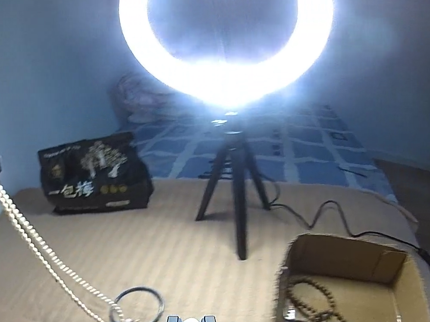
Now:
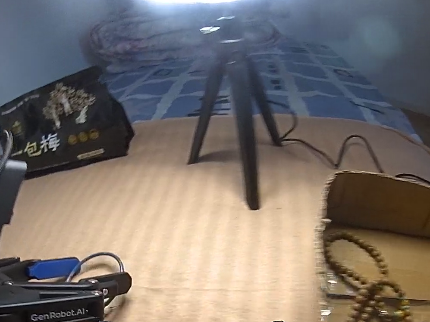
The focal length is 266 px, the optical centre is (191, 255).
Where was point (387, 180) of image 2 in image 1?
[339, 239]
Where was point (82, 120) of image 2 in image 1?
[114, 175]
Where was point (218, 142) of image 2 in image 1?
[221, 204]
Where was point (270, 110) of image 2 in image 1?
[261, 182]
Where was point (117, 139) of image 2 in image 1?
[140, 193]
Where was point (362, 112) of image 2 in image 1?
[346, 177]
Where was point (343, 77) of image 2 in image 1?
[337, 141]
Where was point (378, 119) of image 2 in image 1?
[359, 183]
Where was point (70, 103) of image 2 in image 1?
[105, 159]
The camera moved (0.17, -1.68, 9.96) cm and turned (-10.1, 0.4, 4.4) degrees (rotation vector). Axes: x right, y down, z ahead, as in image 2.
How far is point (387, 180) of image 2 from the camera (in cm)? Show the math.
Same point in image 1: (339, 239)
Lens distortion: too large to triangulate
Depth ≈ 17.7 cm
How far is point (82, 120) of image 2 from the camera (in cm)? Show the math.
Same point in image 1: (114, 175)
Lens distortion: too large to triangulate
Depth ≈ 34.1 cm
